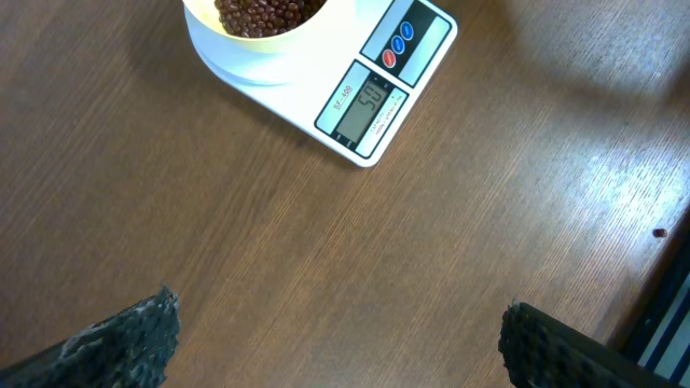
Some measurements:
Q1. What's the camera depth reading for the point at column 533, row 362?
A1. 3.3 inches

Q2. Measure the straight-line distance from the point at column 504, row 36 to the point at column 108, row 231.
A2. 15.7 inches

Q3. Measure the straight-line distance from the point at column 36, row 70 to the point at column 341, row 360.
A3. 15.3 inches

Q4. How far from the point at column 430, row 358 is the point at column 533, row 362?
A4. 9.2 inches

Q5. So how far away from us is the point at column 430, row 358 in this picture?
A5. 11.6 inches

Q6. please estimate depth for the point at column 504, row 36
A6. 12.4 inches

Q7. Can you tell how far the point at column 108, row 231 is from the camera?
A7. 12.3 inches

